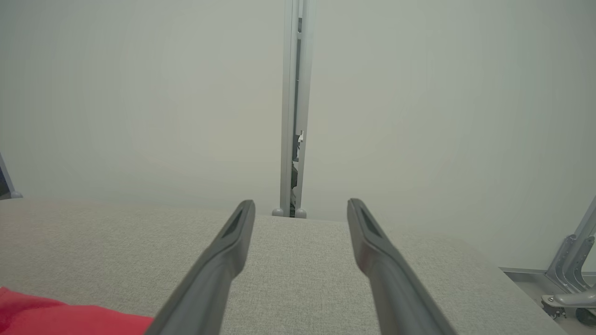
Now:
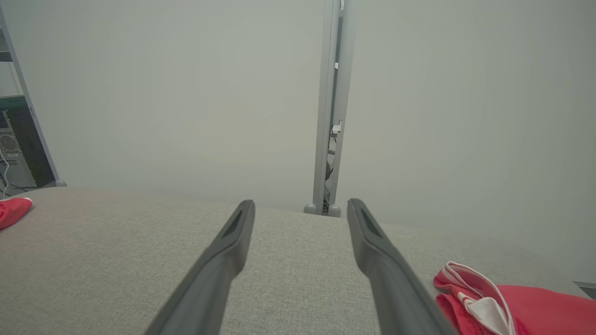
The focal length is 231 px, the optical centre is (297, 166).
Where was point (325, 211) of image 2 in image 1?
[292, 215]
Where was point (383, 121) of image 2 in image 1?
[340, 130]
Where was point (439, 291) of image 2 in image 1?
hidden
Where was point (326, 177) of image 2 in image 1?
[292, 183]
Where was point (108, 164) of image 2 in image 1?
[69, 174]
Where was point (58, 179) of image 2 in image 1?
[13, 191]
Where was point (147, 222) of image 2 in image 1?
[117, 227]
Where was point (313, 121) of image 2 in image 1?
[278, 131]
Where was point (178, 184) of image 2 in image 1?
[144, 193]
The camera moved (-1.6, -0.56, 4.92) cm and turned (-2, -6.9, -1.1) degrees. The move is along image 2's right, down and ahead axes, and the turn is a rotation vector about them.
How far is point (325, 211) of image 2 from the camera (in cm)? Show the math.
In image 1: (292, 215)
Lens distortion: small
Corrected for the turn = (292, 215) rotated by (2, 6.9, 1.1) degrees = (319, 207)
Disparity in x = 319 − 325 = -6 px, too small to triangulate
Depth ≈ 74.5 cm
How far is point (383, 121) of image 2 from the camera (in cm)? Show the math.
In image 1: (340, 130)
Lens distortion: small
Corrected for the turn = (340, 130) rotated by (2, 6.9, 1.1) degrees = (371, 122)
Disparity in x = 371 − 383 = -12 px
Pixels from centre = 371 − 297 = 74 px
Depth = (focal length × move right − pixels from centre × move ahead) / disparity = (231 × (-1.6) − 74 × 4.92) / (-12) = (-369.6 − 364.08) / (-12) = -733.68 / (-12) = 61.1 cm
